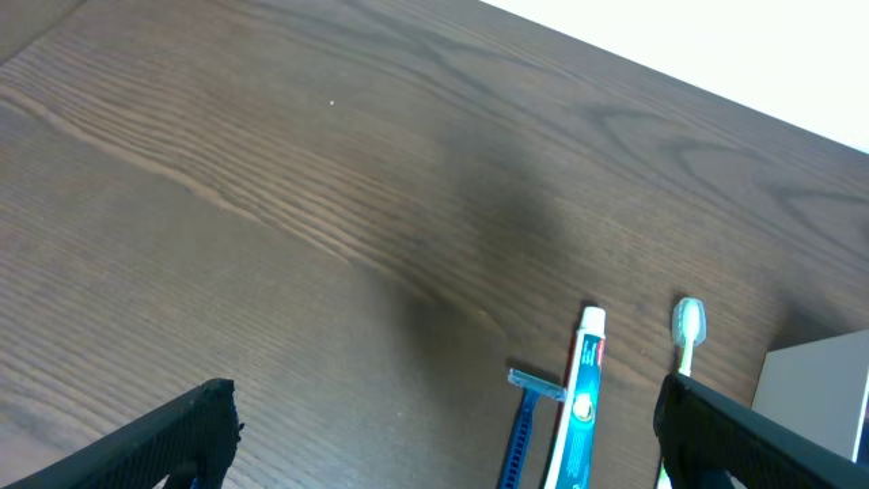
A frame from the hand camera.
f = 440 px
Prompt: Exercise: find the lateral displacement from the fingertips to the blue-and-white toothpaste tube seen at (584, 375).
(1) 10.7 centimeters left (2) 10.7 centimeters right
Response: 2

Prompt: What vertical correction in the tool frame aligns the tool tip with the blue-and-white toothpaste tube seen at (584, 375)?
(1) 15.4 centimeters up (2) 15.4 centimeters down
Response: 2

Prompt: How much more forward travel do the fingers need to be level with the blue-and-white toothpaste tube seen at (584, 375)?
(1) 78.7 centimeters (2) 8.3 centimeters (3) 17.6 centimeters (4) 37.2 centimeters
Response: 3

